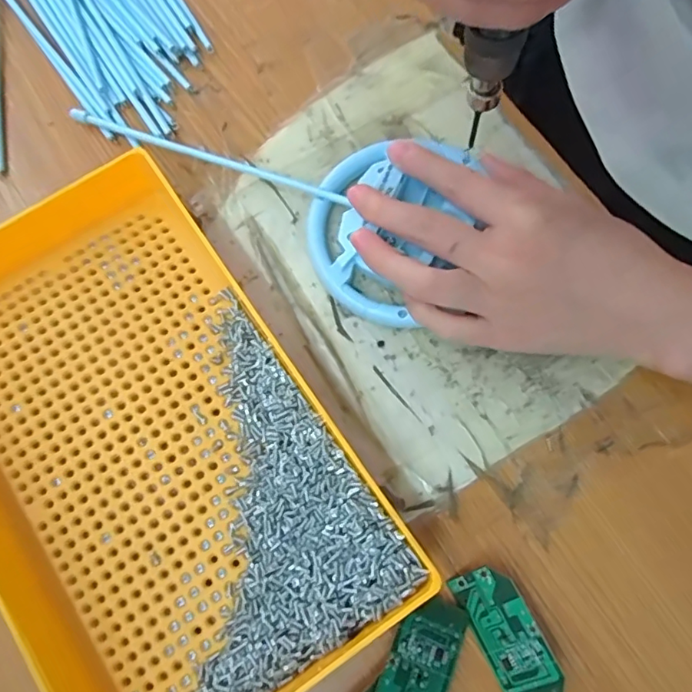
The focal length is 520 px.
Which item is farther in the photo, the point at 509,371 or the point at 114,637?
the point at 509,371

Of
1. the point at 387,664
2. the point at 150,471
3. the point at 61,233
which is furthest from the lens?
the point at 61,233

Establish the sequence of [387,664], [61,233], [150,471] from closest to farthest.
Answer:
1. [387,664]
2. [150,471]
3. [61,233]

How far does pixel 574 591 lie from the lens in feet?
0.764

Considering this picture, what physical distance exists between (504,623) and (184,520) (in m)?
0.149

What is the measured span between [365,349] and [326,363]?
2.2cm

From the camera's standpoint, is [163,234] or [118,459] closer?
[118,459]

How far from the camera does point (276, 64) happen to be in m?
0.324

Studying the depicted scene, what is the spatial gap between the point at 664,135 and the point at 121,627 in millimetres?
357

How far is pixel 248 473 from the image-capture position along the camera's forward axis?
236mm

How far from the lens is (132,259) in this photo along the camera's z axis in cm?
27.4

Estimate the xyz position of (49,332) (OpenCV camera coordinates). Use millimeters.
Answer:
(-146, -6, 261)

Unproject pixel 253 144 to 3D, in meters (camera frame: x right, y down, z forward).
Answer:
(-0.052, -0.114, 0.306)

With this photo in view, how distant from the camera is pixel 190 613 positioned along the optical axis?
221 mm

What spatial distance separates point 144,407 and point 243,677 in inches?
4.98

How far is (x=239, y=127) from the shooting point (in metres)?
0.311

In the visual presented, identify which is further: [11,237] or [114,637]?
[11,237]

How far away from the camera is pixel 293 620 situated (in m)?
0.208

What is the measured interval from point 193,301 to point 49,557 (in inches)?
5.28

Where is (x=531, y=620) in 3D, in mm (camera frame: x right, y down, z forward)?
(79, 117, 213)

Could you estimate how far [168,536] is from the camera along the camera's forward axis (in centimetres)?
23.0

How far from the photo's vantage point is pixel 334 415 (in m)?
0.255

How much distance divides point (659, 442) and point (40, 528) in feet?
0.965
